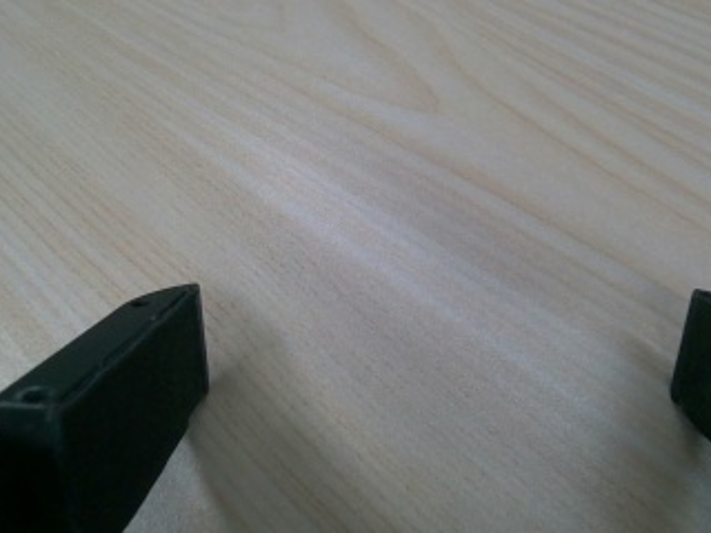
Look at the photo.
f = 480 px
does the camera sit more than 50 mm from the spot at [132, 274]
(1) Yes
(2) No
1
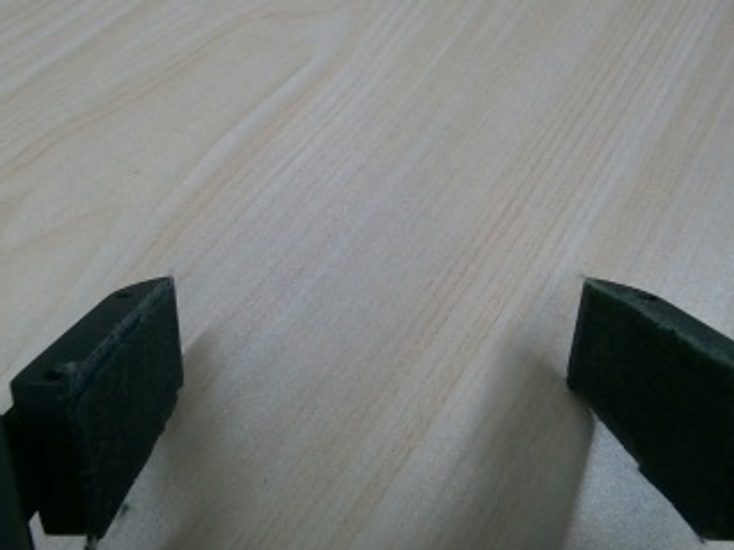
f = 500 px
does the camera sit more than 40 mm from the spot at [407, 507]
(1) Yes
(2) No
1
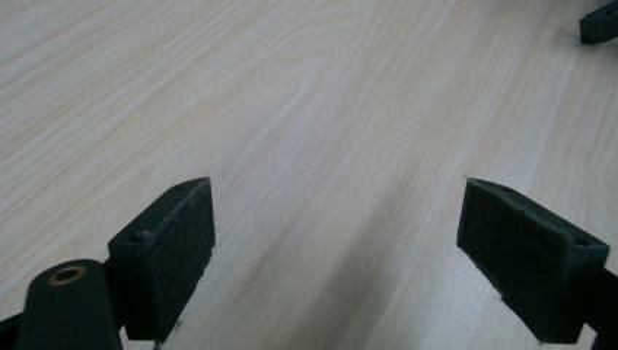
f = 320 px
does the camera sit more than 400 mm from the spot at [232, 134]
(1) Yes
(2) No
2
